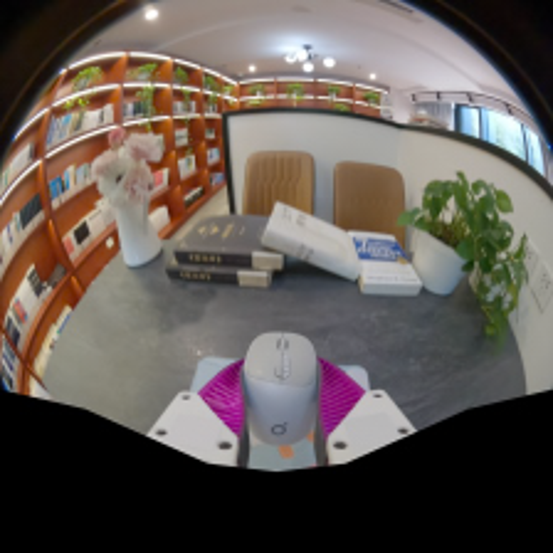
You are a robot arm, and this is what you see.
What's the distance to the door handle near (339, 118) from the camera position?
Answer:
Can't see any door handle.
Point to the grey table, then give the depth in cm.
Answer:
(149, 341), 32.6cm
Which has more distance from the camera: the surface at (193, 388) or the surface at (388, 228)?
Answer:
The surface at (388, 228).
